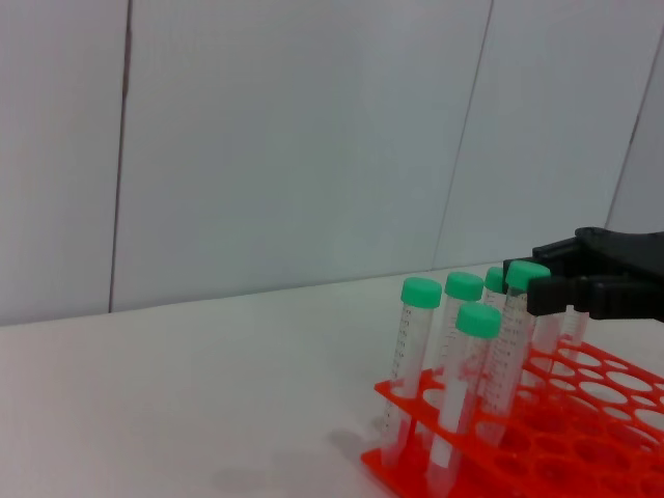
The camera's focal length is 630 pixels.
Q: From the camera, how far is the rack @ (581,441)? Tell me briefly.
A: Looks like 33.5 centimetres.
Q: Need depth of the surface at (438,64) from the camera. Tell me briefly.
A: 64.5 centimetres.
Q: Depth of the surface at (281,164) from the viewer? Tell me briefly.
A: Somewhere near 57.4 centimetres.
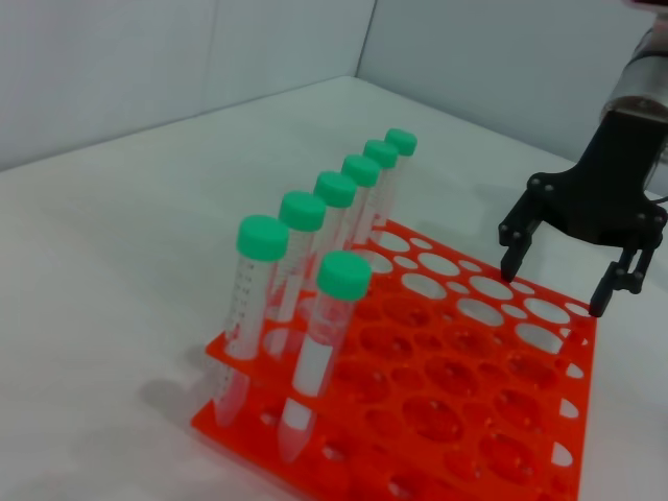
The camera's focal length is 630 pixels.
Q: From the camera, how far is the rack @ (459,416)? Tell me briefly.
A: Looks like 29.0 centimetres.
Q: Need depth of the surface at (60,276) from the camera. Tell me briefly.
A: 38.6 centimetres.
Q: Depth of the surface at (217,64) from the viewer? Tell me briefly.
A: Somewhere near 64.9 centimetres.
